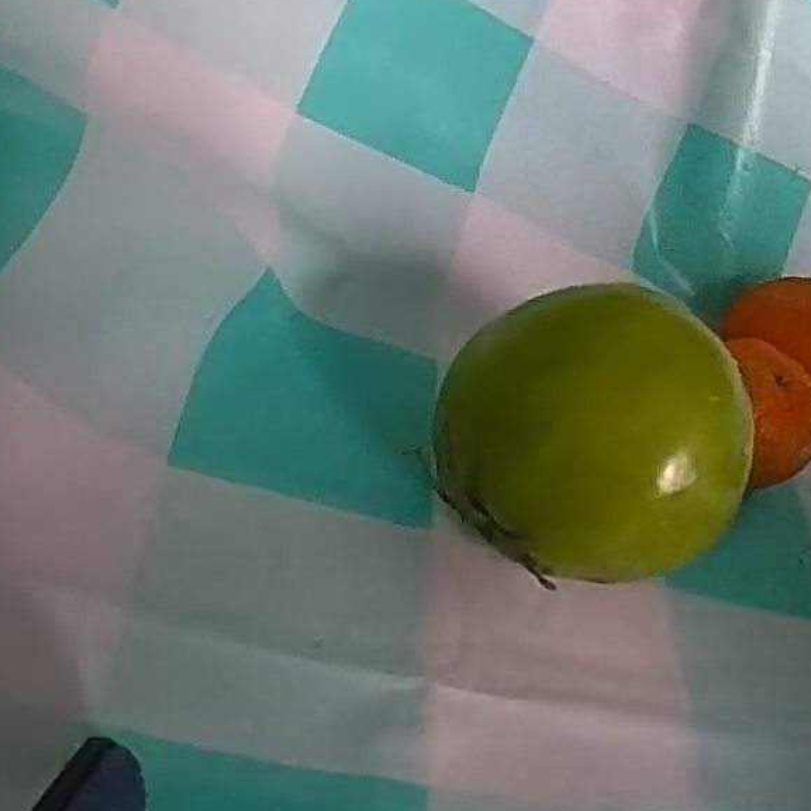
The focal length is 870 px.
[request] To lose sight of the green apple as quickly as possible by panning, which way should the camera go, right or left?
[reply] Left
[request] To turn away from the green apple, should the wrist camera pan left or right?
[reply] Left
